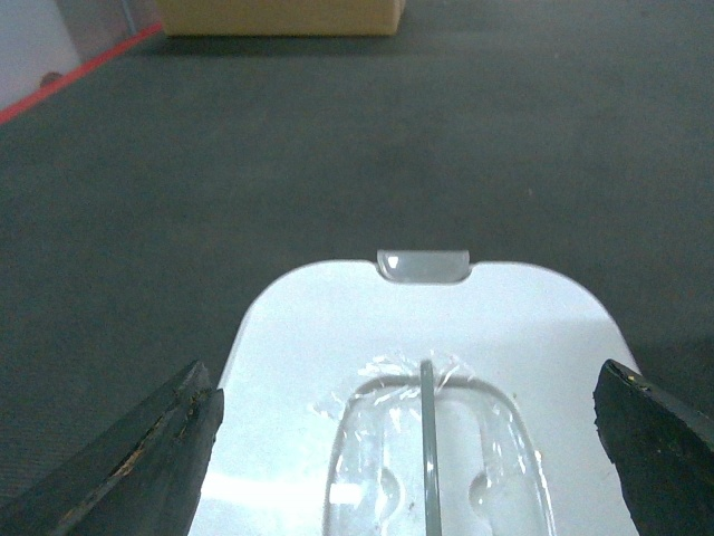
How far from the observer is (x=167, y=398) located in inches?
3.26

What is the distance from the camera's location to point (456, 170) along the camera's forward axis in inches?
18.66

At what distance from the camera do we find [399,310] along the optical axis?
9.45 inches

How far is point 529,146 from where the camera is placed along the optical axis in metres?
0.510

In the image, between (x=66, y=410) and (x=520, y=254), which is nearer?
(x=66, y=410)

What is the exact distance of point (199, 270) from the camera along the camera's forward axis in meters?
0.360

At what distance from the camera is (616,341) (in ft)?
0.844

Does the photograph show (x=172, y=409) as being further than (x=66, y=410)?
No

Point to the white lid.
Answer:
(325, 324)

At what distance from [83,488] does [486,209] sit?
394mm

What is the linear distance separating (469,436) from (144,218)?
35.2cm

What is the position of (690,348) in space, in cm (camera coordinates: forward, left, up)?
(28.1, -20.6, -4.5)

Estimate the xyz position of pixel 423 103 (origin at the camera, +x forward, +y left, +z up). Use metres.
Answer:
(0.619, -0.081, 0.241)

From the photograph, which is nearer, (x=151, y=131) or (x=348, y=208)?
(x=348, y=208)

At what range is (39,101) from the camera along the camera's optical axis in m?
0.684

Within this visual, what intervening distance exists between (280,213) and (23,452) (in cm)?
25.7

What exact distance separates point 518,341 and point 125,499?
0.203 metres

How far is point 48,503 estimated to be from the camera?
62 mm
